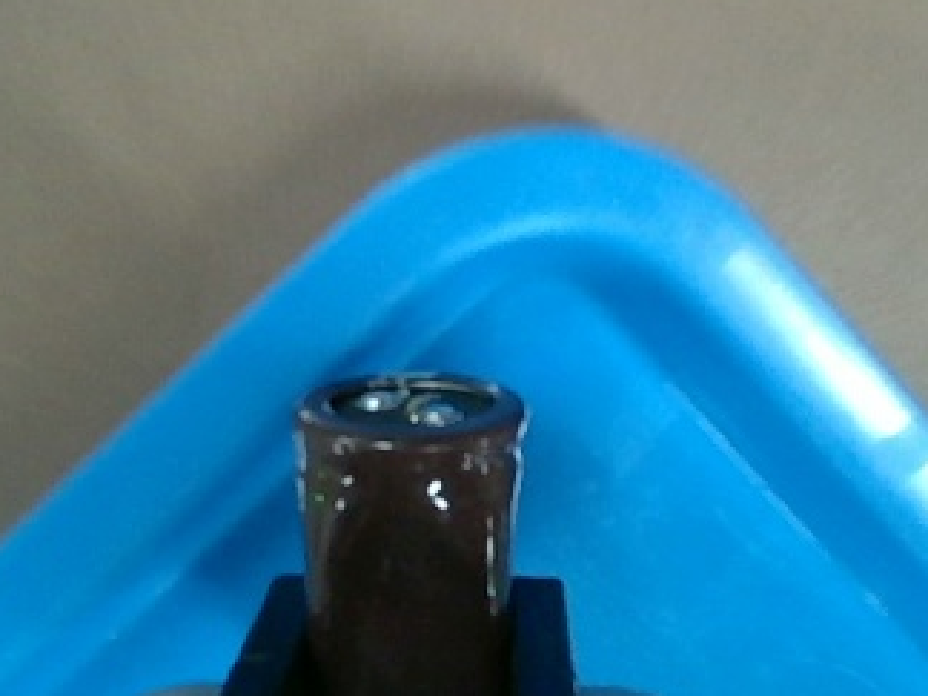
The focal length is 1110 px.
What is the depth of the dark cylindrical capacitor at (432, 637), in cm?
13.5
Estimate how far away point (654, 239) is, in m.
0.14
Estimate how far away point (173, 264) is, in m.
0.17
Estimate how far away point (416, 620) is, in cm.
13.1
